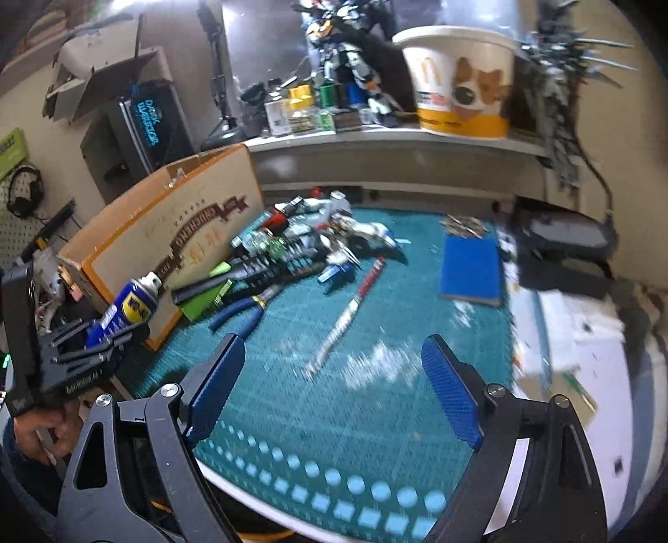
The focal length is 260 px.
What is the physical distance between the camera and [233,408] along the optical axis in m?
0.212

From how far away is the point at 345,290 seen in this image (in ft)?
1.013

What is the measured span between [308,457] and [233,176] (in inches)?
16.03

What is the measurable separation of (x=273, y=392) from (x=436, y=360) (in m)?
0.179

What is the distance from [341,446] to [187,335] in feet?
0.778

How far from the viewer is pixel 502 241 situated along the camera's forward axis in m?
0.320

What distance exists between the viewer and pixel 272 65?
394mm

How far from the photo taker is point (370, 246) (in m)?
0.363

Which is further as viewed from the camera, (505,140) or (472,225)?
(472,225)

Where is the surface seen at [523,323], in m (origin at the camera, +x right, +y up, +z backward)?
(0.206, -0.058, -0.217)

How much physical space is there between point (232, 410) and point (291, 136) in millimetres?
410

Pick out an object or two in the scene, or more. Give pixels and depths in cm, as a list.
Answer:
- can (127, 307): 18.7 cm
- green cutting mat (292, 407): 20.8 cm
- box (167, 242): 28.9 cm

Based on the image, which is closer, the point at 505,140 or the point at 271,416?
the point at 271,416

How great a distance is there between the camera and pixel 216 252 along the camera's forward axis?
0.380m

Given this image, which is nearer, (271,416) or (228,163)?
(271,416)

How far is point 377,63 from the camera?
30.4 centimetres

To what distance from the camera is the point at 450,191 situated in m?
0.411

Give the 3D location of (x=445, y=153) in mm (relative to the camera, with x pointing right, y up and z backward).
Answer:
(203, 207, -397)
